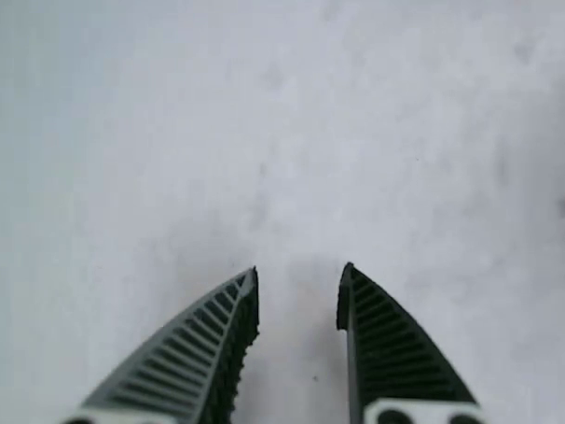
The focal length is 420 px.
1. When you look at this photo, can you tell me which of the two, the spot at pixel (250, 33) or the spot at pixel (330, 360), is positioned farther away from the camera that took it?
The spot at pixel (250, 33)
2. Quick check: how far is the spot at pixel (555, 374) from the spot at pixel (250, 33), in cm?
About 17.0 cm
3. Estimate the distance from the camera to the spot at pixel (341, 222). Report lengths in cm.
About 14.7 cm
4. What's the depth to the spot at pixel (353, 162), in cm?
About 15.1 cm
